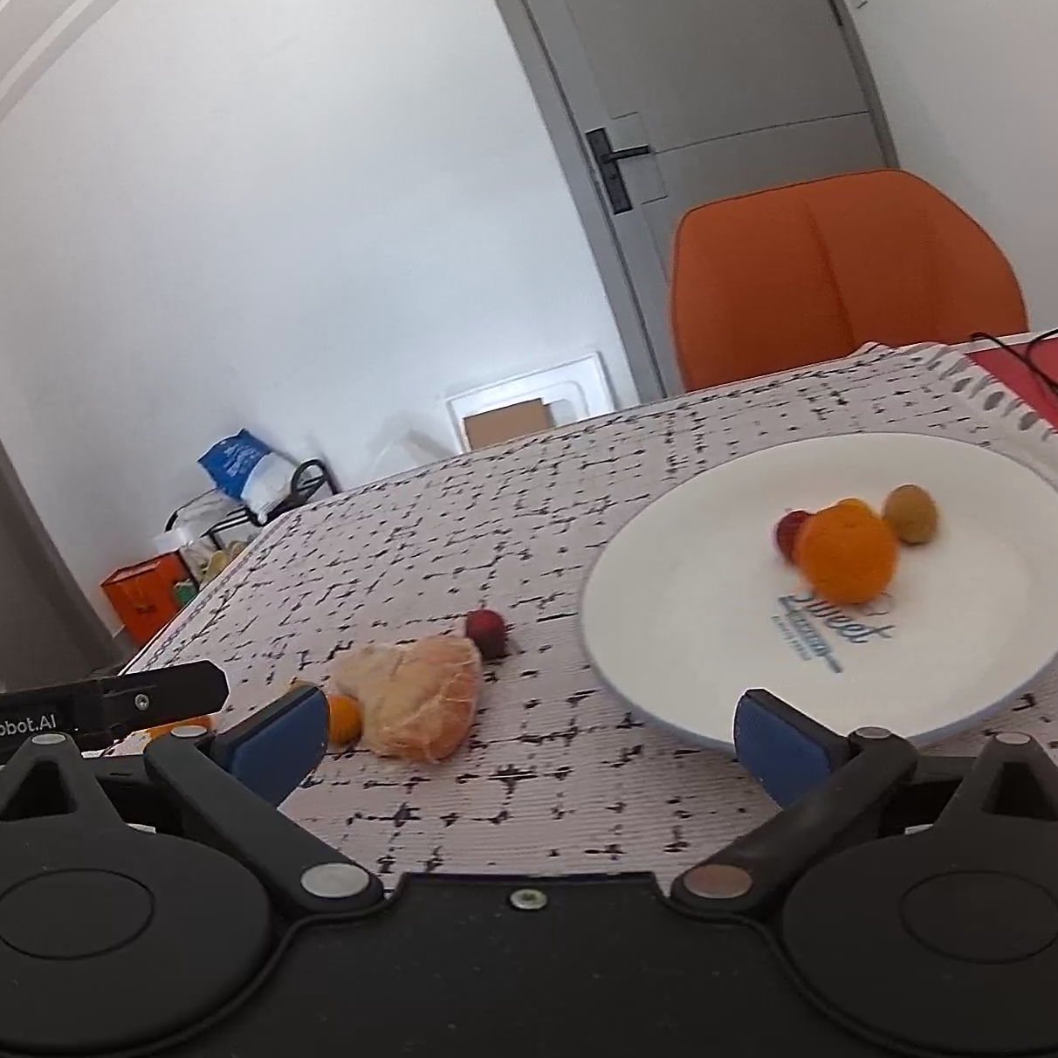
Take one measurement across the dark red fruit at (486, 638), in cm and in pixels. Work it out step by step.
Physical size ≈ 2.6 cm
Edges: (486, 608), (486, 661)
Size in the image = 661 - 608 = 53 px
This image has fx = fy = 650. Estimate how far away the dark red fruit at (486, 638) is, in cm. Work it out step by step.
Distance from the camera = focal length * physical size / size in the image = 650 * 2.6 / 53 = 31.9 cm
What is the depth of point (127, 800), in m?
0.073
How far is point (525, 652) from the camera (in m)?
0.310
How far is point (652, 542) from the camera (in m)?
0.298
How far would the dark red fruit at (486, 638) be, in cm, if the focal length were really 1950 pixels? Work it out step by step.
Distance from the camera = focal length * physical size / size in the image = 1950 * 2.6 / 53 = 95.7 cm
